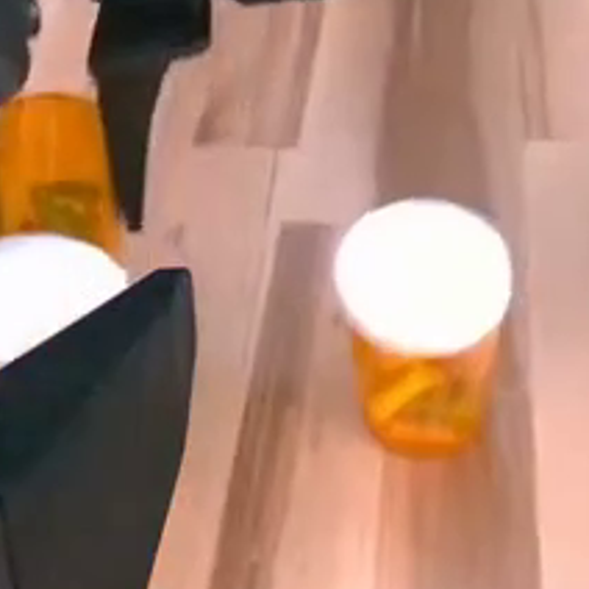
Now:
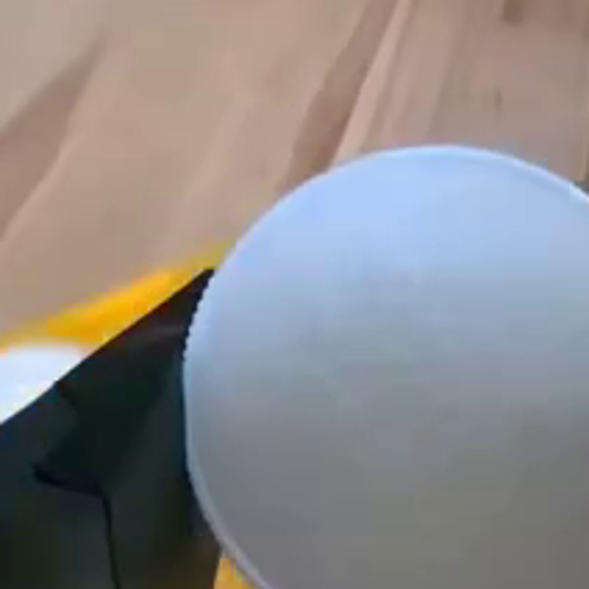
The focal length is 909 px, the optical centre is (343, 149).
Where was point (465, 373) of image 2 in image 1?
out of view
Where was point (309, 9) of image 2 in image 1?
out of view
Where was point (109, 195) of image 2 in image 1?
out of view
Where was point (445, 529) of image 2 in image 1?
out of view
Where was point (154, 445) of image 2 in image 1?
on the gripper
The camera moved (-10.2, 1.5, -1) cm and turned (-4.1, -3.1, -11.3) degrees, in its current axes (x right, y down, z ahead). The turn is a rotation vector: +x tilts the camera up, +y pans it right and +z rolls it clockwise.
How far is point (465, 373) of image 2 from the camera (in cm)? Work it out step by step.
In image 1: out of view, so can't triangulate
Depth ≈ 7.8 cm
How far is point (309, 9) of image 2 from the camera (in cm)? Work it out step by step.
In image 1: out of view, so can't triangulate
Depth ≈ 37.9 cm
